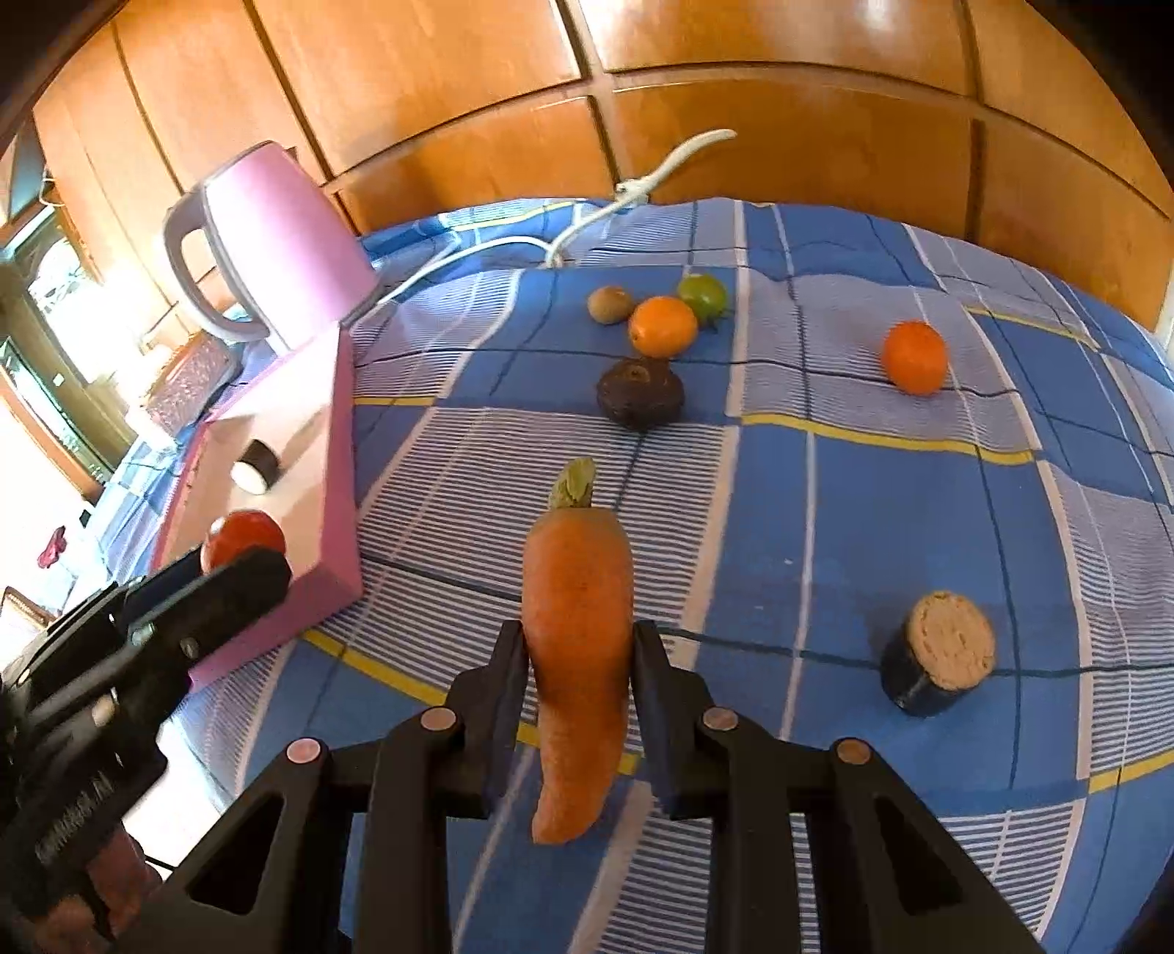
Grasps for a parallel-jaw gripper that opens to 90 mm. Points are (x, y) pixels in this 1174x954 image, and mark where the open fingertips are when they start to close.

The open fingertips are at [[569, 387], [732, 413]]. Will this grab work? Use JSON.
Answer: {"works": true}

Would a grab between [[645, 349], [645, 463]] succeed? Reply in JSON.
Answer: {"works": false, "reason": "blocked"}

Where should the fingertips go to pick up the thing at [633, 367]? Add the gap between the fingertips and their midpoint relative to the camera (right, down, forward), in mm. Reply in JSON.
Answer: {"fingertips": [[580, 411], [704, 391]], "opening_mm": 62, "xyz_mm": [32, -54, 214]}

